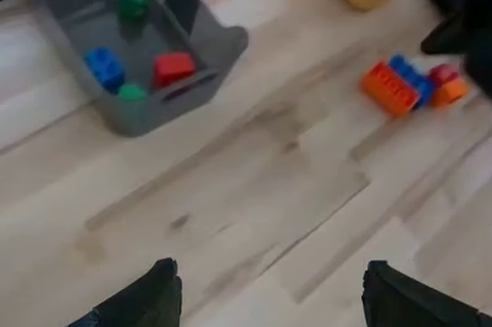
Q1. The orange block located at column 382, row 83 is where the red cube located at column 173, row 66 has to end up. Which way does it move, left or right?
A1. right

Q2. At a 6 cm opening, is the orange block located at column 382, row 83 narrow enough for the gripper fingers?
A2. Yes.

